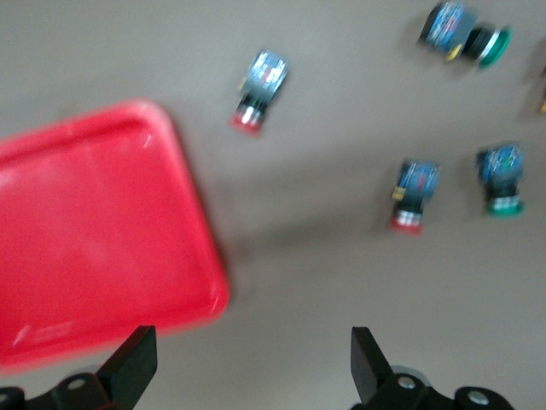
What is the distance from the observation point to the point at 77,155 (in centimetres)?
37.5

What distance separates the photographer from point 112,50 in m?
0.348

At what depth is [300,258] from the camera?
0.411 m

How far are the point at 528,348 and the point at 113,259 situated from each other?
1.853 feet

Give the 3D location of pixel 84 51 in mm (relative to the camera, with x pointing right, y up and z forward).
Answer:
(-203, 167, 348)

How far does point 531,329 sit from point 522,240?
132 millimetres

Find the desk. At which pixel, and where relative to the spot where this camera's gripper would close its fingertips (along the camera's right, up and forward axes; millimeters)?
(324, 255), offset (71, 4, 247)

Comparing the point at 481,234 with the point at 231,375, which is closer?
the point at 481,234

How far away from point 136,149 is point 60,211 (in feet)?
0.403

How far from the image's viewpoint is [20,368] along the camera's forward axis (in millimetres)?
418

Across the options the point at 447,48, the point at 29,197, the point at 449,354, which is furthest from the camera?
the point at 449,354

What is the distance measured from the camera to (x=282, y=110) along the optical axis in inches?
14.45

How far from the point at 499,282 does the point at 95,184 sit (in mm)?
517

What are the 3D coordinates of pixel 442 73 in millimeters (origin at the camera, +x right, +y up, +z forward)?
(183, 149, 360)

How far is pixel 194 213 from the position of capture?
0.370m

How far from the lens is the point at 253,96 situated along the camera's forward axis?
344mm

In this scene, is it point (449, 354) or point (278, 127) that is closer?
point (278, 127)

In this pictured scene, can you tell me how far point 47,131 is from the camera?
35.1 centimetres
